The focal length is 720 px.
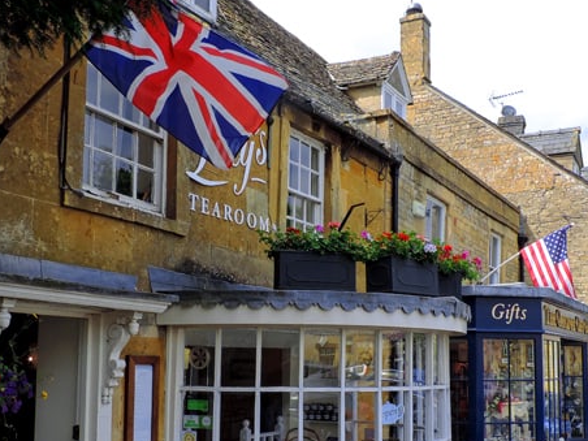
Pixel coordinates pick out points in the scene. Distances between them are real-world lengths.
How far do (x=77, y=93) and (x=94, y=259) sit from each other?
4.64ft

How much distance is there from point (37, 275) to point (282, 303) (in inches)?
81.8

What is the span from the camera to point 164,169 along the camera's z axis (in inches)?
283

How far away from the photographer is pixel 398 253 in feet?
24.4

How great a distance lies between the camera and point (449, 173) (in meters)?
13.8

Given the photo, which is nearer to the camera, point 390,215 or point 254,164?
point 254,164

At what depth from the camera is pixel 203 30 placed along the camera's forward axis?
233 inches

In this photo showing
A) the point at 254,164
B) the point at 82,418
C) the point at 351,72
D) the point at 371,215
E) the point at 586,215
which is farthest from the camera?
the point at 586,215

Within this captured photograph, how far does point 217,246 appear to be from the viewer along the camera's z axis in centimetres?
776

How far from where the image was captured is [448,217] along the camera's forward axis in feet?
45.0

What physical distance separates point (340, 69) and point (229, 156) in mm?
8884

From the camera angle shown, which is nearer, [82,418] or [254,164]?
[82,418]

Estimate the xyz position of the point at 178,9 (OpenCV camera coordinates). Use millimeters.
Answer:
(-906, -1664, 5958)

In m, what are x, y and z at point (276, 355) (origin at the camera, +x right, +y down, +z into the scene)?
(-0.16, 1.27, 6.65)

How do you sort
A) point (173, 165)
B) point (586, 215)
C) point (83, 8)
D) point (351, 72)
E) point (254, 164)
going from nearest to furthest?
point (83, 8) < point (173, 165) < point (254, 164) < point (351, 72) < point (586, 215)

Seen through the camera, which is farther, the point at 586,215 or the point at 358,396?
the point at 586,215

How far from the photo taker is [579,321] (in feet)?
42.9

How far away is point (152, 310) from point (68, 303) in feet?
2.71

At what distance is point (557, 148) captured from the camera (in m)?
24.7

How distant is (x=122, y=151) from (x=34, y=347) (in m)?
2.00

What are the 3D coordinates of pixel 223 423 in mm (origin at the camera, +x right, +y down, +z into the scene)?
(-661, 1893, 6589)

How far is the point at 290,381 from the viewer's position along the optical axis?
6634 millimetres

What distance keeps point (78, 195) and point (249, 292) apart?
1.68m
